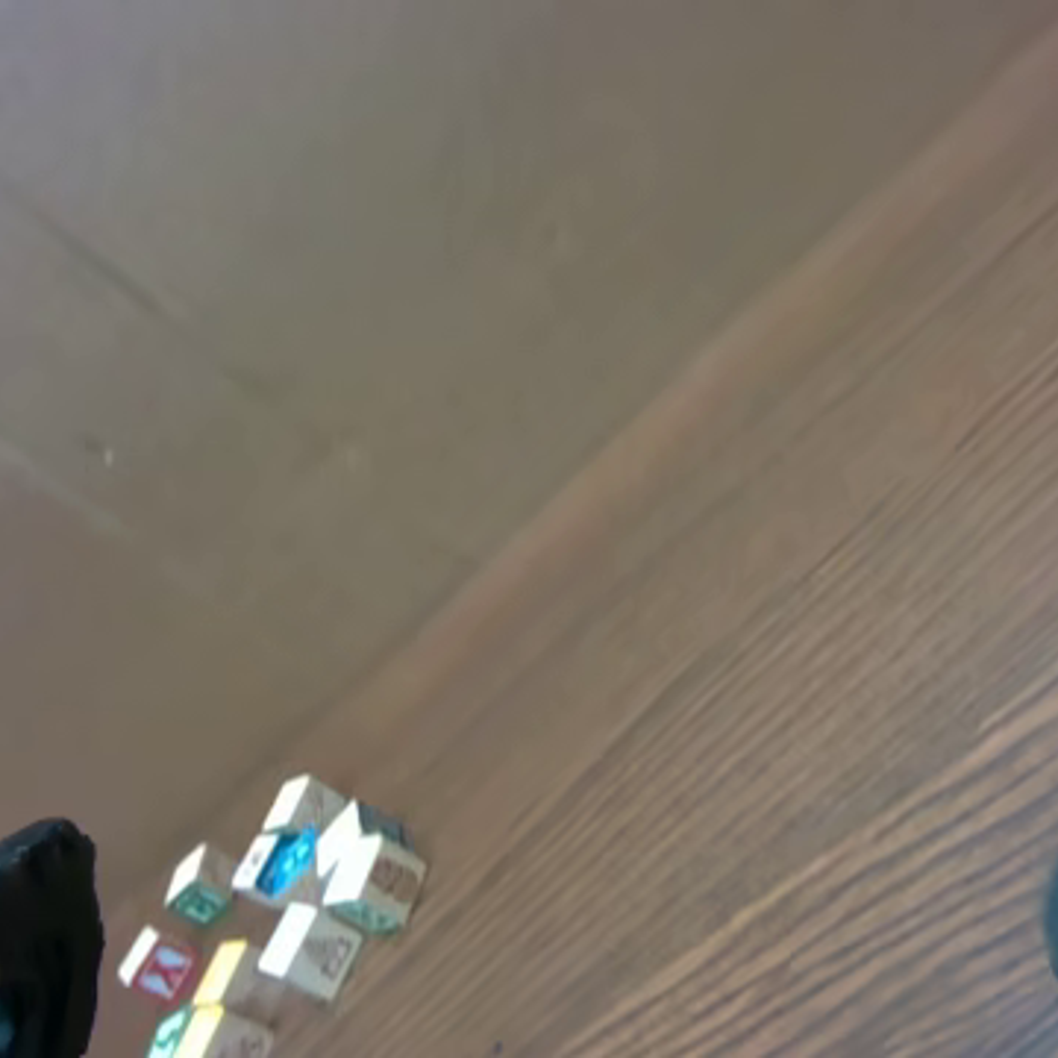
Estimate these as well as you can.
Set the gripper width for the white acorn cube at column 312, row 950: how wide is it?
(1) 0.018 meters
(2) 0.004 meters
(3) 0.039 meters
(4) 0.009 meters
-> (3)
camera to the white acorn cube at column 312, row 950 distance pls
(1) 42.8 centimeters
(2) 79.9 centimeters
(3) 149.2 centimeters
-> (1)
